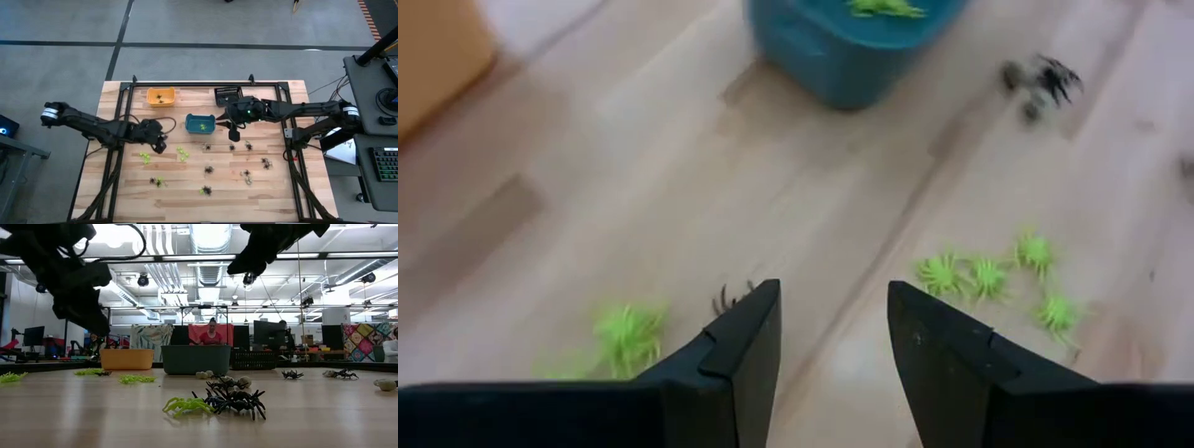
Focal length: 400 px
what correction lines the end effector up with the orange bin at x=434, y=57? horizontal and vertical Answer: left 0.172 metres, up 0.066 metres
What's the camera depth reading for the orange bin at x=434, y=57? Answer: approx. 0.176 metres
